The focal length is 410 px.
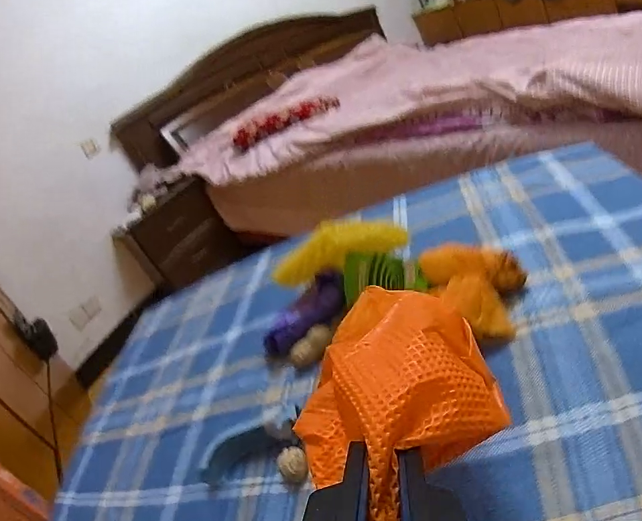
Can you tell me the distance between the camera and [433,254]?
0.236 meters

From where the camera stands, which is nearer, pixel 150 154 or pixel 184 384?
pixel 184 384

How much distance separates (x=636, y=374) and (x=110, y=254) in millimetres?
2189

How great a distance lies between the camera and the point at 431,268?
9.10 inches

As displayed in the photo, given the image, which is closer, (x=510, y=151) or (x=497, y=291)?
(x=497, y=291)

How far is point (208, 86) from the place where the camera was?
214.9 cm

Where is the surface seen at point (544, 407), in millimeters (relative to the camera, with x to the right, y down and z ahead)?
(98, 62, 155)

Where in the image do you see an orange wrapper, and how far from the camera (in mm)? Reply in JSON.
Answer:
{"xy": [407, 385], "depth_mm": 113}

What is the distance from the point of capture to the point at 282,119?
5.163 feet

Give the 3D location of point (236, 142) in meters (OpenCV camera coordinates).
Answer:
(-0.366, -0.513, 1.708)

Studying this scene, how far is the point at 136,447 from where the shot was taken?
0.287 metres

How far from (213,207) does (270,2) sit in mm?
1536

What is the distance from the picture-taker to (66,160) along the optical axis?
176.1 centimetres

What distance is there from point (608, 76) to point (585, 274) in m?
0.609

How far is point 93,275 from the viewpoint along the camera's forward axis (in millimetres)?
1894

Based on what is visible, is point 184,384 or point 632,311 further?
point 184,384

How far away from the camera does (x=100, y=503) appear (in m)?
0.252

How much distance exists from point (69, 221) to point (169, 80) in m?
0.907
